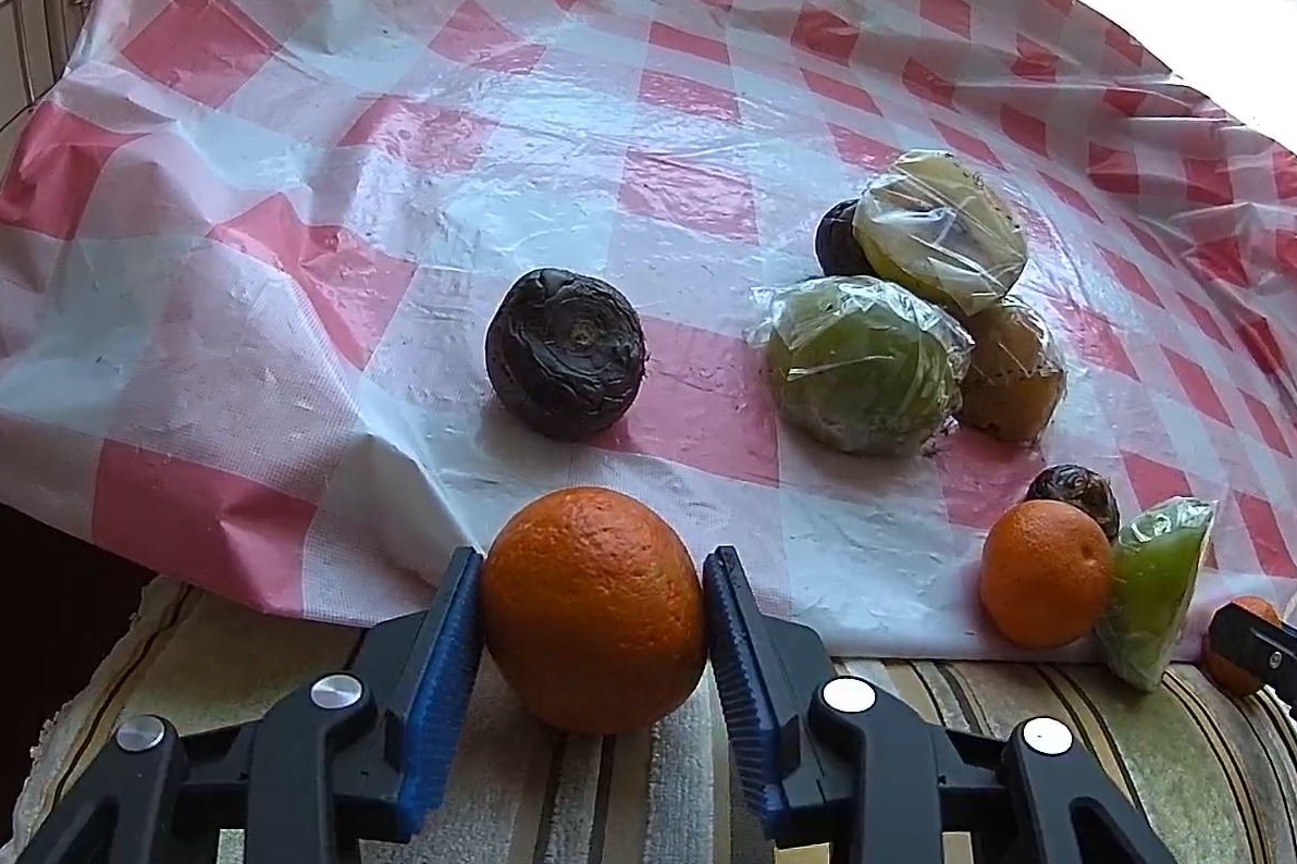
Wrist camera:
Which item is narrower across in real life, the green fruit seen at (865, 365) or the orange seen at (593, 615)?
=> orange
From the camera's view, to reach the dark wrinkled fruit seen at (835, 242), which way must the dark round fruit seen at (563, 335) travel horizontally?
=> right
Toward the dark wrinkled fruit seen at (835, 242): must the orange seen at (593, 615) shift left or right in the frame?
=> right
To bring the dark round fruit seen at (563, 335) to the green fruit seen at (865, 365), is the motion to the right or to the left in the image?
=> right
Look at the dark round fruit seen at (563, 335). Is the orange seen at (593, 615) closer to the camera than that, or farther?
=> closer
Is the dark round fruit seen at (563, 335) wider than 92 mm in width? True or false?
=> False.
